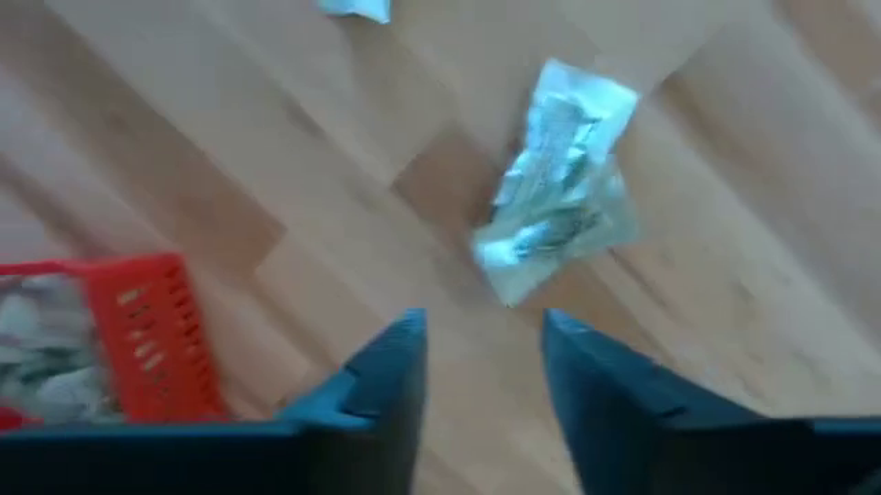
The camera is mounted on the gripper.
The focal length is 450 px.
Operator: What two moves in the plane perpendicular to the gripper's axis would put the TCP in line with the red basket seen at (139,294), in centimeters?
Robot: Left by 12.8 centimeters, then down by 2.0 centimeters.
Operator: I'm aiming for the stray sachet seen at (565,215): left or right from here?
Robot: Right.
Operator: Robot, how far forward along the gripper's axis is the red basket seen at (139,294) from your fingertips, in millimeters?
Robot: Approximately 57 millimeters.
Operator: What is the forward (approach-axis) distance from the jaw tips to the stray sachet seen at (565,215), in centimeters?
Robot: Approximately 6.7 centimeters.
